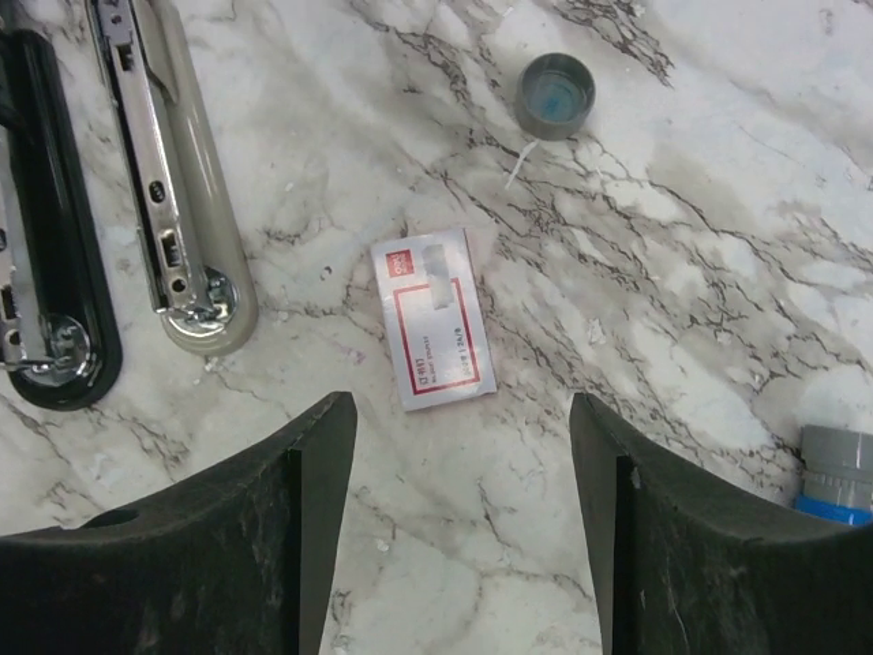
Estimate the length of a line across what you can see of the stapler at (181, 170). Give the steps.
Actual size ~ 3.6 cm
Endpoints: (132, 183), (217, 161)
Size in the image = sqrt((217 - 132)**2 + (183 - 161)**2) = 88 px
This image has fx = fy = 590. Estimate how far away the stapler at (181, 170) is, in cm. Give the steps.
Distance from the camera = focal length * actual size / size in the image = 590 * 3.6 / 88 = 24.1 cm
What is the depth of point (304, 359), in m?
0.244
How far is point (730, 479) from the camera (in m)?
0.249
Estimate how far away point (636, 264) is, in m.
0.255
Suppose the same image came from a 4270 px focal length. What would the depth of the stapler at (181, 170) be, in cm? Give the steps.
Distance from the camera = focal length * actual size / size in the image = 4270 * 3.6 / 88 = 174.7 cm
